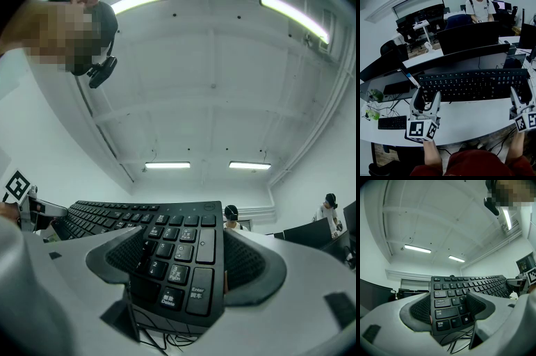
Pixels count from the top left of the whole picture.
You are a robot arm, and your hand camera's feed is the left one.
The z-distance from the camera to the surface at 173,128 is 8.1 ft.
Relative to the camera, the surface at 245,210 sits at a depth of 9.9 ft.
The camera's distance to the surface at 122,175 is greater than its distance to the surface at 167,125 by 4.1 ft.
